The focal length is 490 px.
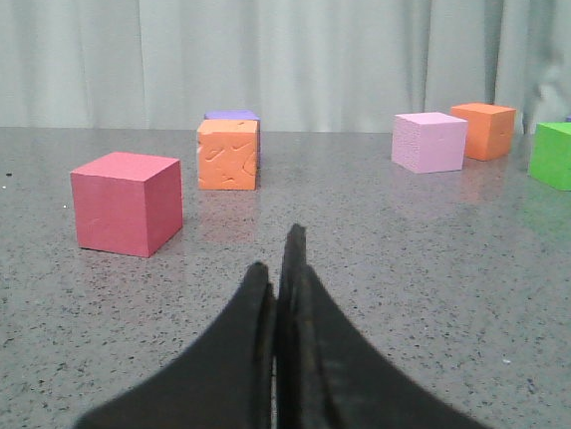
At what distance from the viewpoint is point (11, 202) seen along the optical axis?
47.3 centimetres

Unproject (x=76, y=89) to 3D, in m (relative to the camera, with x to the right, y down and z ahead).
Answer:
(-0.327, -0.196, 0.760)

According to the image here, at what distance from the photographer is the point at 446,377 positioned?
9.96 inches

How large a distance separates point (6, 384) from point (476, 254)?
1.039 feet

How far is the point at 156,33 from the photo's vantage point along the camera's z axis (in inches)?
28.57

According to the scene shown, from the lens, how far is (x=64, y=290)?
32.6cm

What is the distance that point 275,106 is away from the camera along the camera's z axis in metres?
0.774

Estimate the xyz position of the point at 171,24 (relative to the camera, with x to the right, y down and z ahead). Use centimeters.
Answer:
(-17.0, -28.5, 72.2)

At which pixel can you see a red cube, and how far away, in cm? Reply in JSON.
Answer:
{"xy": [126, 203], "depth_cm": 35.5}

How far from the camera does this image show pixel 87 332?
284 millimetres

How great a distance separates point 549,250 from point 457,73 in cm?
43.2

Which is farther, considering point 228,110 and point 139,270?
point 228,110

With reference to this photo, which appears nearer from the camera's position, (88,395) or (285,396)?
(285,396)

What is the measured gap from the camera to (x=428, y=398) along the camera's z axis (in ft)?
0.224

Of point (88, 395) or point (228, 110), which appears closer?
point (88, 395)

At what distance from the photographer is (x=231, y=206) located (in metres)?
0.469

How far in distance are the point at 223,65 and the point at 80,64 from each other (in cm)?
22.0

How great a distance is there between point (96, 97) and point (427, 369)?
0.679 metres
